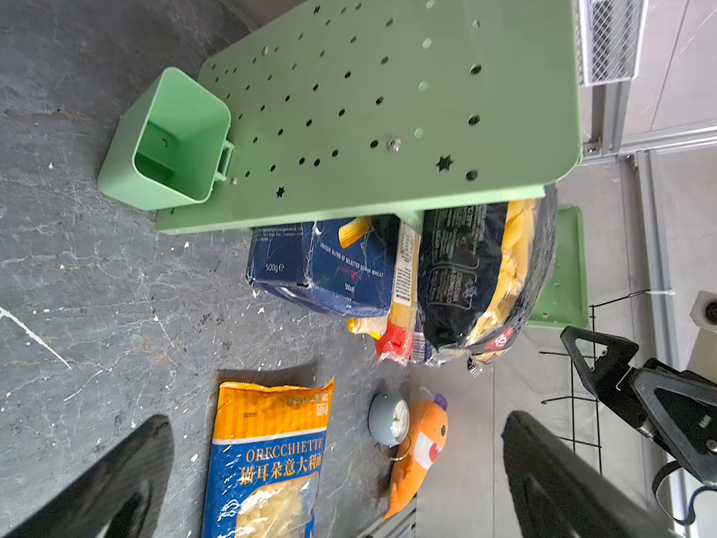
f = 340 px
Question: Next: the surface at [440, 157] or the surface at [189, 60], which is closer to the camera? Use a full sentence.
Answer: Comparing the surface at [440, 157] with the surface at [189, 60], the nearer to the camera is the surface at [440, 157].

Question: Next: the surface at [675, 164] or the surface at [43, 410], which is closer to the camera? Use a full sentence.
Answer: Comparing the surface at [675, 164] with the surface at [43, 410], the nearer to the camera is the surface at [43, 410].

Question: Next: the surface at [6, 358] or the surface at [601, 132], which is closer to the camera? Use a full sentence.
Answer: Comparing the surface at [6, 358] with the surface at [601, 132], the nearer to the camera is the surface at [6, 358].

